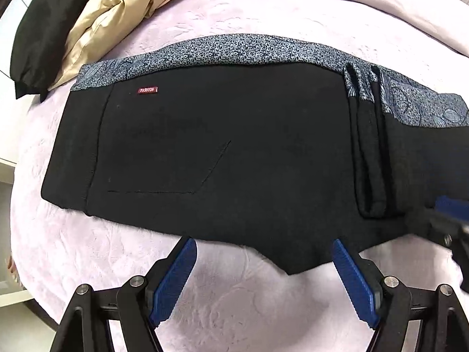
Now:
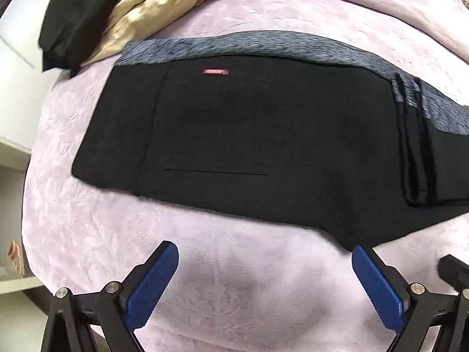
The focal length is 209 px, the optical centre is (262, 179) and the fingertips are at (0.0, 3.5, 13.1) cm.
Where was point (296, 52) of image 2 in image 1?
[228, 56]
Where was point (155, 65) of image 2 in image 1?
[101, 88]
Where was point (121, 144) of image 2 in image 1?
[74, 168]
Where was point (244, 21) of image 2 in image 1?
[186, 29]
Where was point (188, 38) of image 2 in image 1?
[131, 56]
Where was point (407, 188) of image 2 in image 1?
[361, 199]
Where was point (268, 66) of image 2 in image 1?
[199, 76]
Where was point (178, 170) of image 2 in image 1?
[118, 192]
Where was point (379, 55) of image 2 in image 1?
[331, 45]
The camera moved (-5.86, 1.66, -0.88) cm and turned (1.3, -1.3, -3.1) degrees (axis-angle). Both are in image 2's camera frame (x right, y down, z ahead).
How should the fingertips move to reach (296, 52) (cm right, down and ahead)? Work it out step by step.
In image 1: (228, 56)
Lens distortion: too large to triangulate
Depth ≈ 19.3 cm
Right of the camera ≈ 3.7 cm
Down from the camera ≈ -13.7 cm
Offset = (right, down, depth) − fingertips = (3.7, -13.7, 19.3) − (0.0, 3.5, 13.1) = (3.7, -17.2, 6.2) cm
If I closed now, would that point be between the fingertips? no
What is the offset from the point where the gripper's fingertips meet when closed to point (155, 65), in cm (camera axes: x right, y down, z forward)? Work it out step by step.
In image 1: (101, 88)
Lens distortion: too large to triangulate
Depth ≈ 19.1 cm
Right of the camera ≈ -12.3 cm
Down from the camera ≈ -13.1 cm
Offset = (right, down, depth) − fingertips = (-12.3, -13.1, 19.1) − (0.0, 3.5, 13.1) = (-12.3, -16.6, 6.0) cm
If I closed now, would that point be between the fingertips? no
